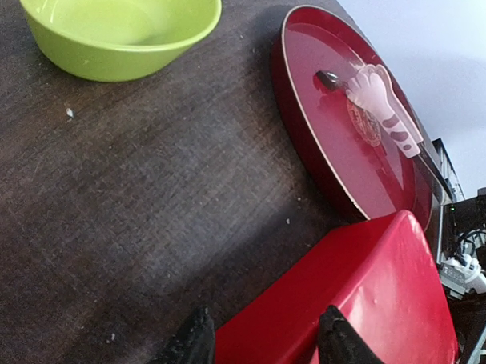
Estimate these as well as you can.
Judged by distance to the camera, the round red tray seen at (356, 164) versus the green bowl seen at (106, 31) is farther.
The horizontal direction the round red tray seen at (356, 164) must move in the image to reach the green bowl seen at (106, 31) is left.
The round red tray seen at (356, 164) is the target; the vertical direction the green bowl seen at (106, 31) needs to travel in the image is down.
